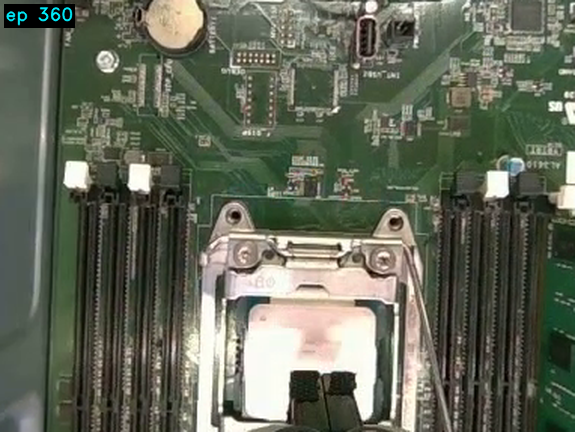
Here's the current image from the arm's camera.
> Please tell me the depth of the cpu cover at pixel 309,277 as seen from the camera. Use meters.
0.202 meters
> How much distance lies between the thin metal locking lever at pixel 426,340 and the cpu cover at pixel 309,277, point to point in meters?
0.047 meters
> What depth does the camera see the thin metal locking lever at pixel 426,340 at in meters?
0.208 meters
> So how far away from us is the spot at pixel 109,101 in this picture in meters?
0.205 meters
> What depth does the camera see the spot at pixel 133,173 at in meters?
0.189 meters
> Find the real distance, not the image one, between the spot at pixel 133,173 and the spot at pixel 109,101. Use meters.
0.034 meters
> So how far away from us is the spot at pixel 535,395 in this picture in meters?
0.206 meters
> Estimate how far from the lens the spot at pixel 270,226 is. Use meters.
0.208 meters
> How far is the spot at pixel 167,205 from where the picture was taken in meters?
0.202 meters
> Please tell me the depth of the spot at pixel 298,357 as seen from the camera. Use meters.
0.203 meters
